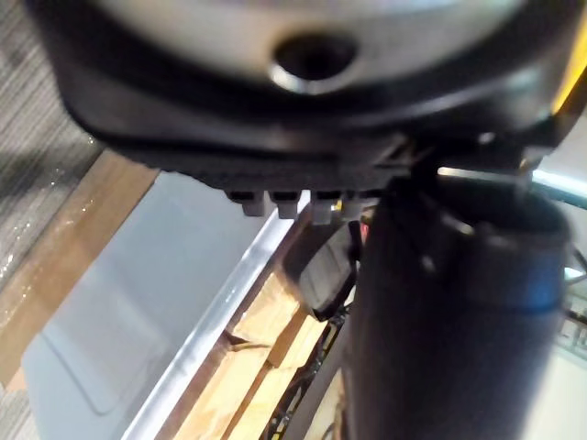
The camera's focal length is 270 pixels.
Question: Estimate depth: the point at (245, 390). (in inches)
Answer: Approximately 18.2 in.

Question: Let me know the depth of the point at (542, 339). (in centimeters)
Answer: It's roughly 4.7 cm from the lens.

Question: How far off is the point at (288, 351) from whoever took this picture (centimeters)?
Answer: Estimated at 48.8 cm.

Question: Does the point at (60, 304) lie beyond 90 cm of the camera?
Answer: nope

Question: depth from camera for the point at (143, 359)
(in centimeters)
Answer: Looks like 34.9 cm.

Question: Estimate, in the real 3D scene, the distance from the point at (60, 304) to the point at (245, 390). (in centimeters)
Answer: About 36.1 cm.

